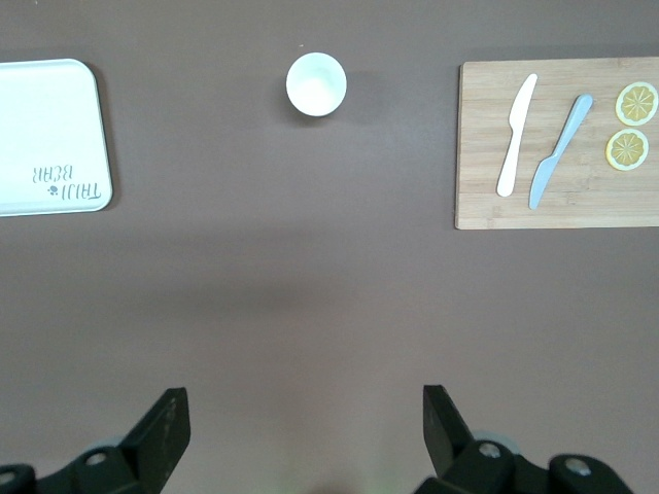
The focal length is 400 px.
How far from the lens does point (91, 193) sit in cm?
60.9

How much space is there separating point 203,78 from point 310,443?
2.005 feet

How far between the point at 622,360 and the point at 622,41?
0.49m

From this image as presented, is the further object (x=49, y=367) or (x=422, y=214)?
(x=49, y=367)

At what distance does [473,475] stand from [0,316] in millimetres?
809

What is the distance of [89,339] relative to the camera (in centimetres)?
65.6

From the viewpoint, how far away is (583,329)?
63.5 cm

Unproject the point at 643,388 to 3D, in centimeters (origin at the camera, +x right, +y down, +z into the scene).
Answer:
(51.3, 23.1, 65.1)

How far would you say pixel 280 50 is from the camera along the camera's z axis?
57.2cm

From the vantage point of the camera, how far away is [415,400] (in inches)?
26.11

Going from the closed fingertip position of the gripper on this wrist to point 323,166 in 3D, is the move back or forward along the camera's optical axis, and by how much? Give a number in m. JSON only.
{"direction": "forward", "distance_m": 0.436}

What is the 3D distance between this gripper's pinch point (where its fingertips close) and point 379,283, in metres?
0.47

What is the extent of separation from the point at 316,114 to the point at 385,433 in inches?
20.72

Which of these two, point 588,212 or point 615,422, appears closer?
point 588,212

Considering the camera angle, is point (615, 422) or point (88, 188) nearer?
point (88, 188)

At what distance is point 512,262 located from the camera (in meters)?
0.62

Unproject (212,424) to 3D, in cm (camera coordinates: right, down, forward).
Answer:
(-20.5, 30.2, 67.9)

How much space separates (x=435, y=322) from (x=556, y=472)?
559mm

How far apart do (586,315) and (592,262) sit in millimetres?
86

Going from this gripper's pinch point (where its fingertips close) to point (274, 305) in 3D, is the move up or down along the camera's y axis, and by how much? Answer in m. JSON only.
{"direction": "down", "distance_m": 0.031}

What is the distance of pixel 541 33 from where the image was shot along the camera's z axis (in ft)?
1.84

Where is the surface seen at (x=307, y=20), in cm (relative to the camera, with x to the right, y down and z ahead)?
(-3.5, -32.6, 56.4)

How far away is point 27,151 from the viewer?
0.60 meters

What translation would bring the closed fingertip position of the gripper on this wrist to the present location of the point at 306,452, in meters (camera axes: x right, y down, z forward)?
(-0.034, 0.292, 0.521)

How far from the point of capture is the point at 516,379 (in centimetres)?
65.3
